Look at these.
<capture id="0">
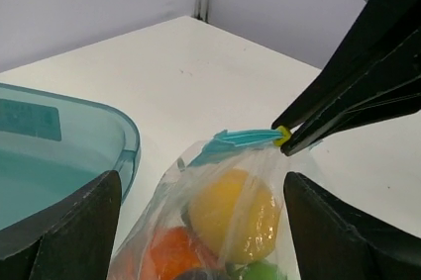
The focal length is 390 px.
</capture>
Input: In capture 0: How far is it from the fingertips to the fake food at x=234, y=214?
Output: Roughly 5.5 centimeters.
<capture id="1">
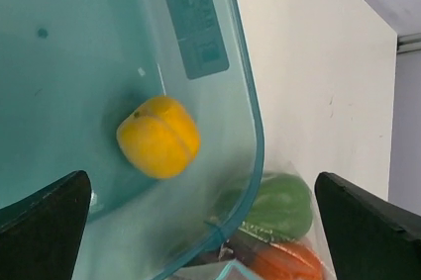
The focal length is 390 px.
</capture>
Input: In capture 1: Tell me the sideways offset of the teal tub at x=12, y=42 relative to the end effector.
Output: Something like 14.0 centimeters to the left.
